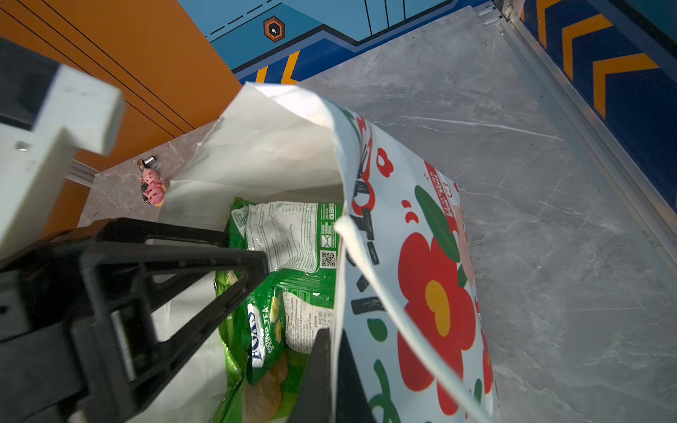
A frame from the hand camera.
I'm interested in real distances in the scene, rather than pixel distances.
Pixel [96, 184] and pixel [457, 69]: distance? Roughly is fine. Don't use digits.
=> one thousand nine millimetres
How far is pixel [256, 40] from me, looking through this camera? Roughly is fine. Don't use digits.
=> five hundred five millimetres
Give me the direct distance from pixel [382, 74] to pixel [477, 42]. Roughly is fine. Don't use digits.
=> one hundred seventy-six millimetres
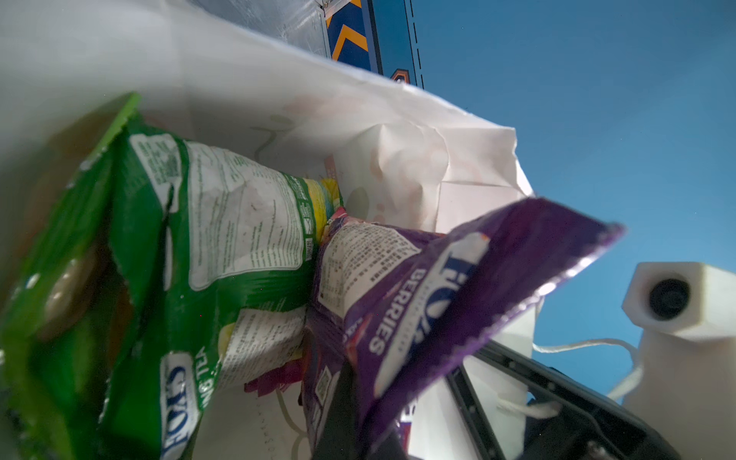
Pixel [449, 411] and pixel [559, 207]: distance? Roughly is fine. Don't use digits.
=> one hundred five millimetres
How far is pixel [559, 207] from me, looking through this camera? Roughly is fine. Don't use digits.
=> sixty-two millimetres
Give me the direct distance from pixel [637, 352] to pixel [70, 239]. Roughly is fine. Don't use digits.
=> two hundred forty-one millimetres
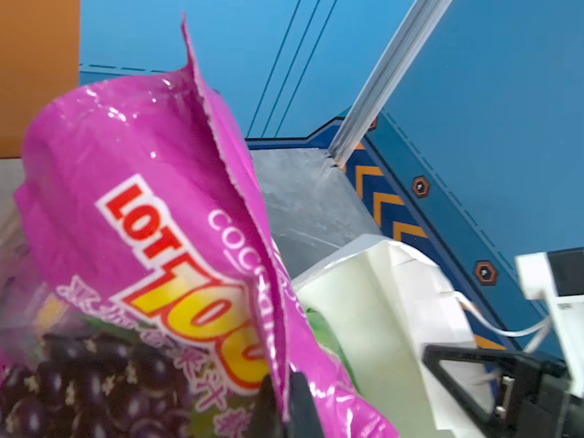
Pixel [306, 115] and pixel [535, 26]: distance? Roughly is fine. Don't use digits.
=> four hundred forty millimetres
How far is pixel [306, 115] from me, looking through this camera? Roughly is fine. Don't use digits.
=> eight hundred twenty-five millimetres
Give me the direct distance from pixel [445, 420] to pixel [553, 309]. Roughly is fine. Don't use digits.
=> one hundred nineteen millimetres
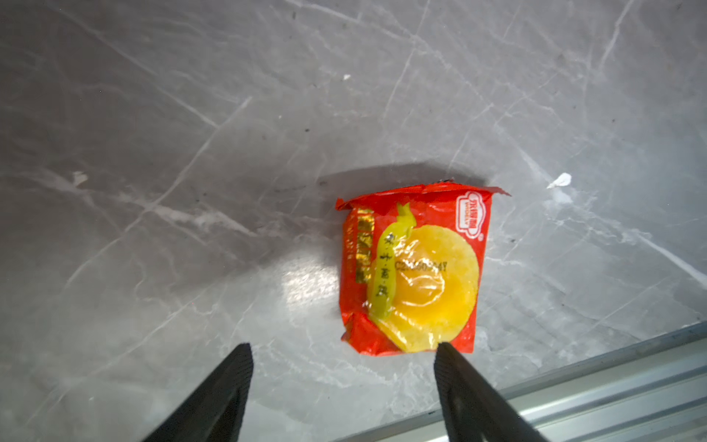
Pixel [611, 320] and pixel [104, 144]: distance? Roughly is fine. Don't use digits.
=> three hundred six millimetres
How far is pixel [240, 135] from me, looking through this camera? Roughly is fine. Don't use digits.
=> one hundred twenty millimetres
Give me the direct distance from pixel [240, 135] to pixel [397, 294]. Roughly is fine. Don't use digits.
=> one hundred four millimetres
